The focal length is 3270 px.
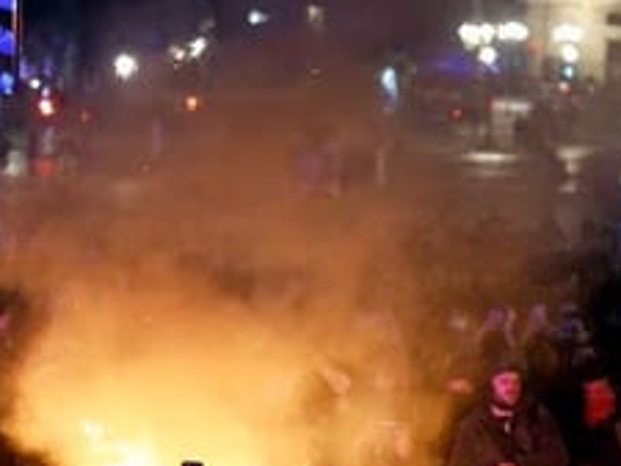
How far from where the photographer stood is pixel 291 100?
2854cm

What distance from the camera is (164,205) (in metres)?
25.2

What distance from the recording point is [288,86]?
28654mm

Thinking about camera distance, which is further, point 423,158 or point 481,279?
point 423,158

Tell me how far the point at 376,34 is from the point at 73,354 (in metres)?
14.5

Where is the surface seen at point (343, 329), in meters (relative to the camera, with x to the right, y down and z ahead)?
(0.17, 0.51, 17.24)

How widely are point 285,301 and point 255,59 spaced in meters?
10.2

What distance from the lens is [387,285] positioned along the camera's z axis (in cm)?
2035

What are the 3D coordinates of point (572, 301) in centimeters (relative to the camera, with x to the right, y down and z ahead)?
(157, 42, 1980)

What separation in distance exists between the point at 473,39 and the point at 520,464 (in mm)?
34060

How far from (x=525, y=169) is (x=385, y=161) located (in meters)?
13.2

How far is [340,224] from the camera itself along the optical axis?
25019 mm

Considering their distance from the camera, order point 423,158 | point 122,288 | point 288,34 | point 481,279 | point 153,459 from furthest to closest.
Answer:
point 423,158 > point 288,34 > point 481,279 > point 122,288 > point 153,459

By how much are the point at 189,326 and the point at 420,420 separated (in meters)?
2.31

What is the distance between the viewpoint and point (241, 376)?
631 inches

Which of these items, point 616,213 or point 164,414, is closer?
point 164,414

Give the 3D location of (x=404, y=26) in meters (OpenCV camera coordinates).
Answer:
(0.91, -2.01, 32.10)

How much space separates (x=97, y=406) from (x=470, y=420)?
8.64 feet

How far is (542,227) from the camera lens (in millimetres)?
31584

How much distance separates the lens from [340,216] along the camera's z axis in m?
25.7

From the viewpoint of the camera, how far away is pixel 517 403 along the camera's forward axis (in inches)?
533

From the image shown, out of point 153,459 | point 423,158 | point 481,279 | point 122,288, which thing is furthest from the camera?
point 423,158
